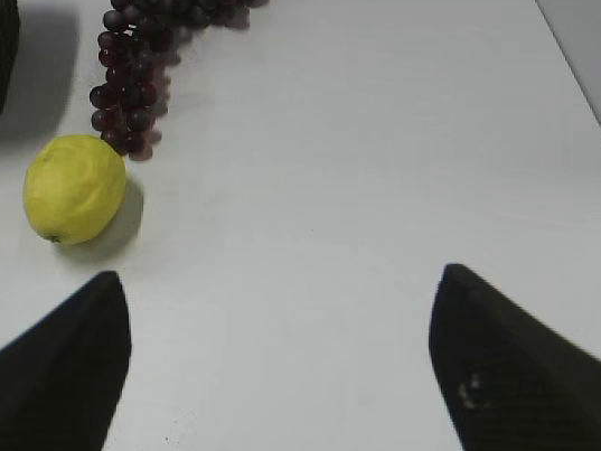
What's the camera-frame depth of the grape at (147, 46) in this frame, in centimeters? 46.6 cm
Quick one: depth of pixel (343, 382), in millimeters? 334 mm
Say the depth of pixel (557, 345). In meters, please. 0.089 m
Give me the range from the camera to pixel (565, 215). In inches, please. 15.8 in
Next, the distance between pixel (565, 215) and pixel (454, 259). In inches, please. 3.7 in
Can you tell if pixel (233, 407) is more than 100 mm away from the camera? yes
